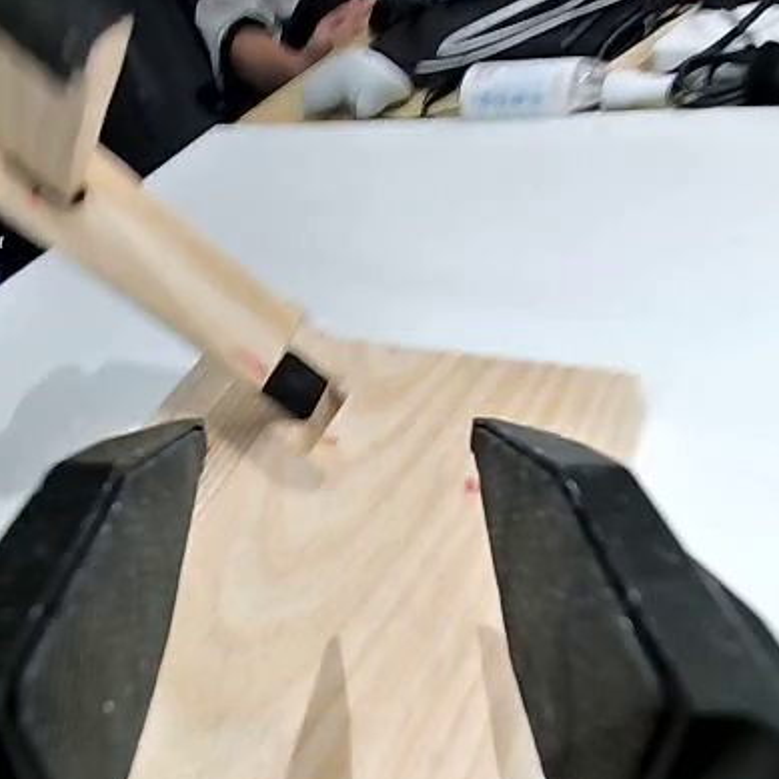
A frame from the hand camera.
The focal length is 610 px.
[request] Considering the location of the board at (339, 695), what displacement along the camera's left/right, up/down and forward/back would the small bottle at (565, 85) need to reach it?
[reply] 152mm to the left, 292mm down and 230mm back
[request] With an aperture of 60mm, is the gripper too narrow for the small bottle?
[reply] No
